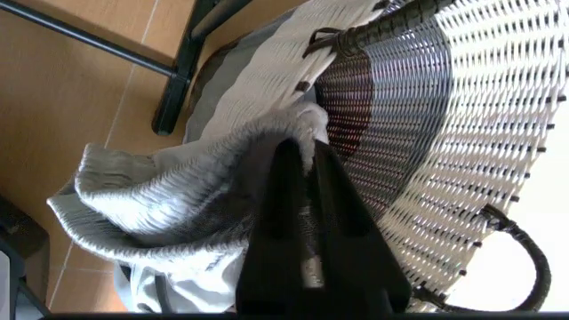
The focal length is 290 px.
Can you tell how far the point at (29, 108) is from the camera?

48 centimeters.

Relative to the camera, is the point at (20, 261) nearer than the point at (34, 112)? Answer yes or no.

Yes.

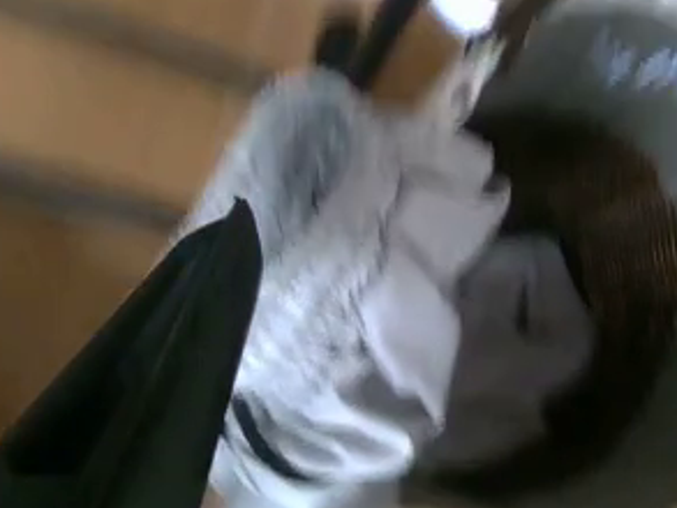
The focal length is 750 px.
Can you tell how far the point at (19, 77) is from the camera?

66 centimeters.

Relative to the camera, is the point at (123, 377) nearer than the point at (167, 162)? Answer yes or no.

Yes.

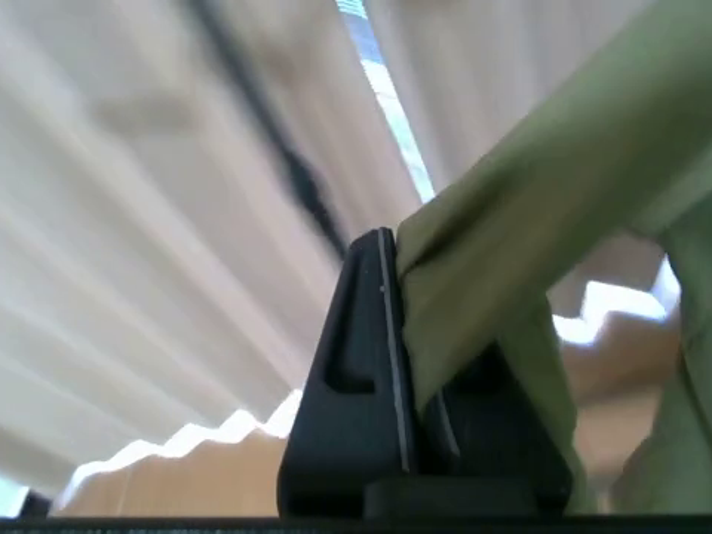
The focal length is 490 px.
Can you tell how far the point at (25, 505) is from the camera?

137 centimeters.

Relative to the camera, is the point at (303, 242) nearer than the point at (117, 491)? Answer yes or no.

Yes.

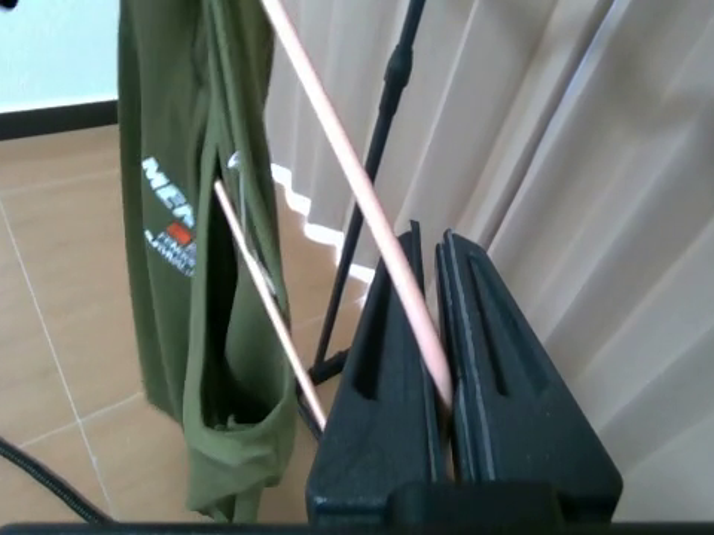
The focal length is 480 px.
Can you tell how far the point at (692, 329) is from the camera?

66 centimeters.

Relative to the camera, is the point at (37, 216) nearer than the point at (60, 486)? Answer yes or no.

No.

